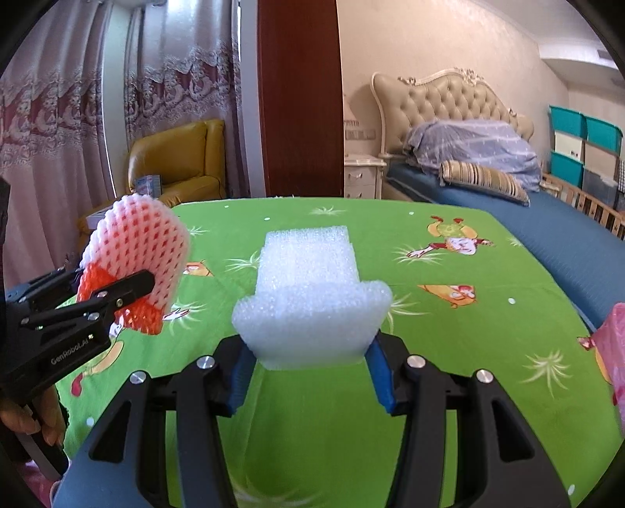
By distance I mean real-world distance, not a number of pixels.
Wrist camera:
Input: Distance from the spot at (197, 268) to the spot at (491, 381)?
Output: Taking depth into account, the spot at (491, 381) and the spot at (197, 268) are 0.333m apart.
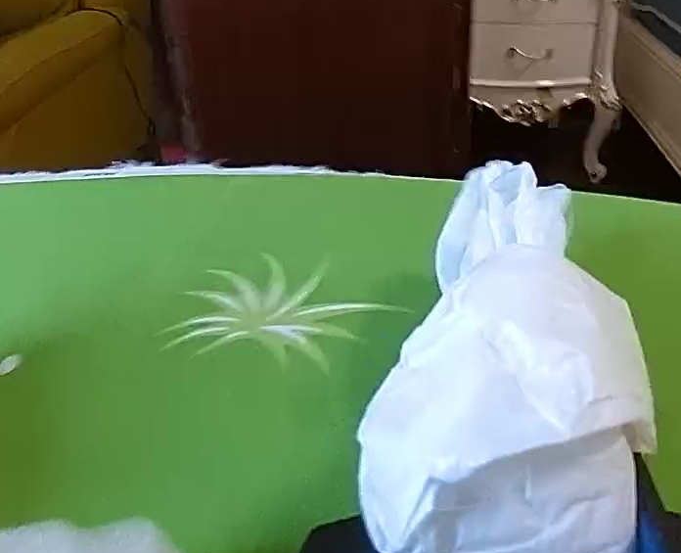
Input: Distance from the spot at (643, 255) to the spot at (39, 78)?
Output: Taking depth into account, the spot at (39, 78) and the spot at (643, 255) are 1.041m apart.
